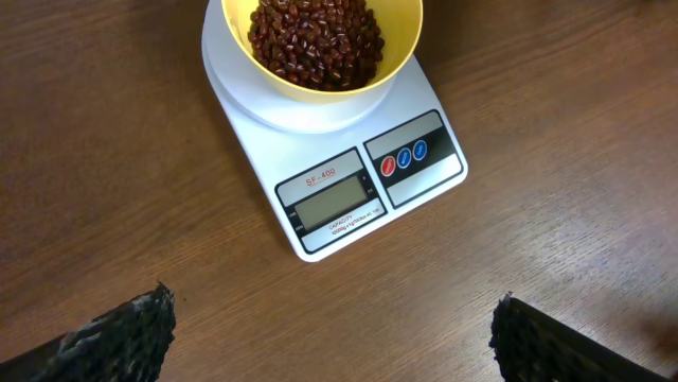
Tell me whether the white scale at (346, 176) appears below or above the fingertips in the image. above
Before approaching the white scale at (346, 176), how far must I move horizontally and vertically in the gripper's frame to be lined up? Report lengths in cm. right: 0.6 and down: 3.0
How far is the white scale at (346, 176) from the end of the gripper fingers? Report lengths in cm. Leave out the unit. 16.5
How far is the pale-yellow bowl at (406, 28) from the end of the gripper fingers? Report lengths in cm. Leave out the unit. 19.4
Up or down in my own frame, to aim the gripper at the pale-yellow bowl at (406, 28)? up
